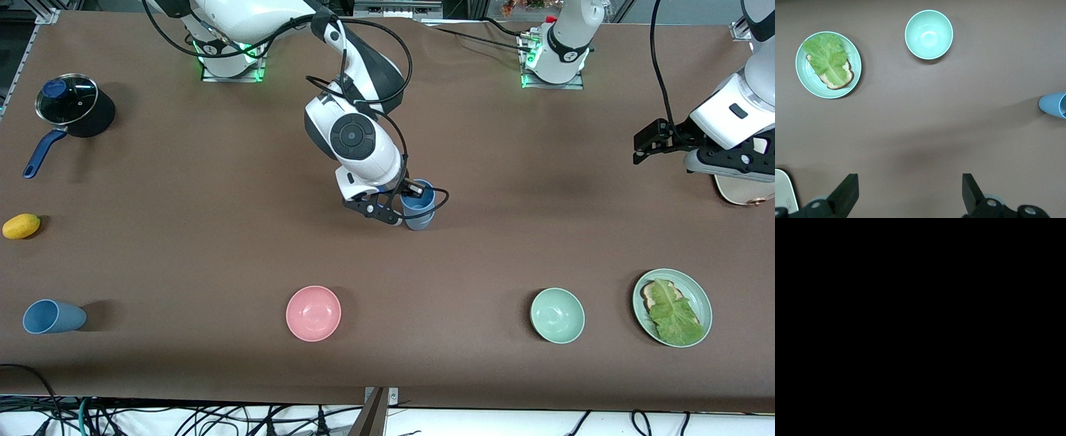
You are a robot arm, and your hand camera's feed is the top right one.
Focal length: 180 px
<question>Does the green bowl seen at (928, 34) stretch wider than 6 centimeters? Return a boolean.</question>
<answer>true</answer>
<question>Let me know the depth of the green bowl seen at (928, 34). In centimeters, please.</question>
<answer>53.7 centimeters</answer>
